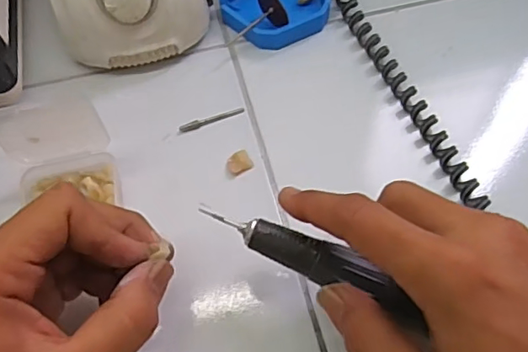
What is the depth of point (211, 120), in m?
0.35
